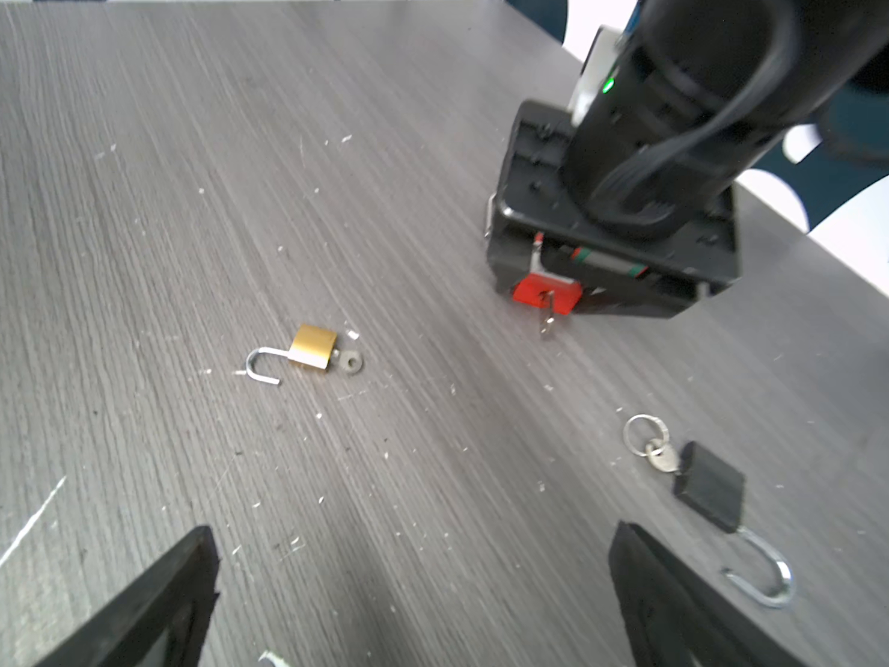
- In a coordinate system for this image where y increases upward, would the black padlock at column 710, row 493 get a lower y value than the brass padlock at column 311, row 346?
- Yes
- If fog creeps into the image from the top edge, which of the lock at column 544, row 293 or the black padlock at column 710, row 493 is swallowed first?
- The lock
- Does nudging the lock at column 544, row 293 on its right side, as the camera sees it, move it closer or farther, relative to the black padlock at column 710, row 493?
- Farther
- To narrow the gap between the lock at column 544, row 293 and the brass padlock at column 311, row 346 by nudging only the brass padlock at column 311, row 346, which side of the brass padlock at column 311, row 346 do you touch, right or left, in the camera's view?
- Left
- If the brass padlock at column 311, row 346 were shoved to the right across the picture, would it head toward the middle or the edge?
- The middle
